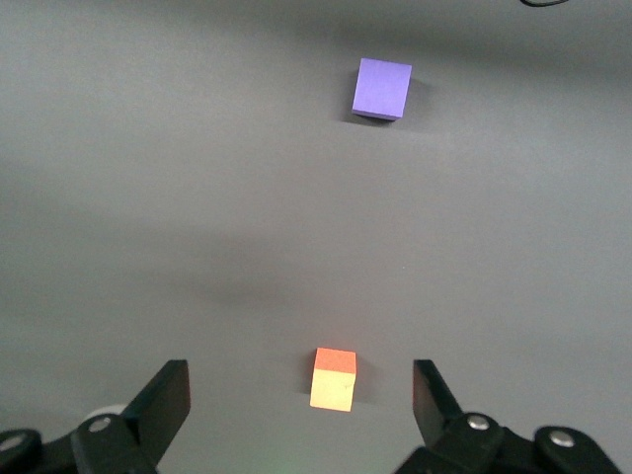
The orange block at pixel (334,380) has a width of 61 millimeters.
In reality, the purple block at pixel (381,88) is 62 millimeters wide.
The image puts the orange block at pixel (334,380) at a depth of 548 millimeters.
